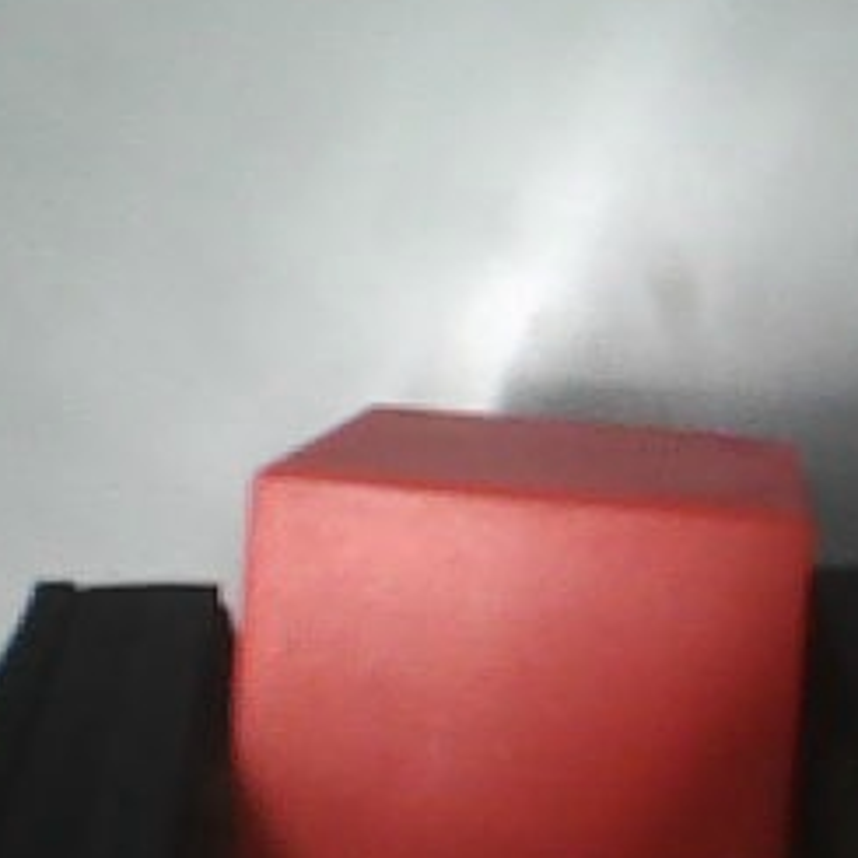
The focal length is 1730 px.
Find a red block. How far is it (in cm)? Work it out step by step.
Position in the image: (523, 635)
Edges: (231, 718), (793, 763)
Apparent size = √((793 - 231)² + (763 - 718)²) = 564 px
Actual size ≈ 3.3 cm
Depth = focal length · actual size / apparent size = 1730 · 3.3 / 564 = 10.1 cm
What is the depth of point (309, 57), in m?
0.194
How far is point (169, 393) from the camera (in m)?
0.194
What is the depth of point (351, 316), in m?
0.191
